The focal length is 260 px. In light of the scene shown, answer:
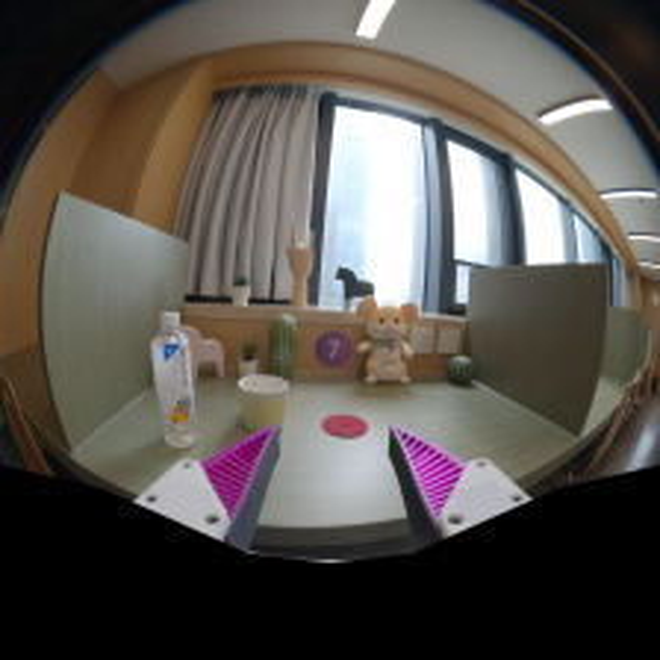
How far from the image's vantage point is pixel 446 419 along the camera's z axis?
0.51 meters

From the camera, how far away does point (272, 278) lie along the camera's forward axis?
108.2 cm

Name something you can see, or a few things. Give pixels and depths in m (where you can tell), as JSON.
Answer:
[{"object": "curtain", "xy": [260, 184], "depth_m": 0.999}, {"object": "plush toy horse", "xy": [384, 337], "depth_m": 0.747}, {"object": "small dark cup", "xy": [458, 369], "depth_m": 0.755}, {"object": "small red disc", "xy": [346, 428], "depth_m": 0.472}, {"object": "pale green cup", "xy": [263, 396], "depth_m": 0.414}, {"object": "clear plastic water bottle", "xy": [175, 375]}]

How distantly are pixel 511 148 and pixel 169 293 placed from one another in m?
2.42

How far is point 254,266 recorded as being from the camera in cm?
104.0

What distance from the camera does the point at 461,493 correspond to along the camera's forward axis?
0.229 ft

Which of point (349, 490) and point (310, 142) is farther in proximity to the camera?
point (310, 142)

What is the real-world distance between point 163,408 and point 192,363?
1.128ft

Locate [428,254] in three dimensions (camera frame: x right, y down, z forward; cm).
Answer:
(60.9, -46.3, 148.2)

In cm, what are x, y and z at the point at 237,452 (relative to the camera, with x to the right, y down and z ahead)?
(-4.6, 6.0, 11.0)

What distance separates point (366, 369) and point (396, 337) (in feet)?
0.43

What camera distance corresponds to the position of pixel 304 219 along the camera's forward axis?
43.22 inches

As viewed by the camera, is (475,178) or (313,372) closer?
(313,372)

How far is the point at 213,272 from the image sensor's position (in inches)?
38.13

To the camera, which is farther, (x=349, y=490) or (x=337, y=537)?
(x=349, y=490)

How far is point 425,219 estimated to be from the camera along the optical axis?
1.47m

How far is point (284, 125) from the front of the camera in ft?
3.29

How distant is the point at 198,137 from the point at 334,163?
82.2cm
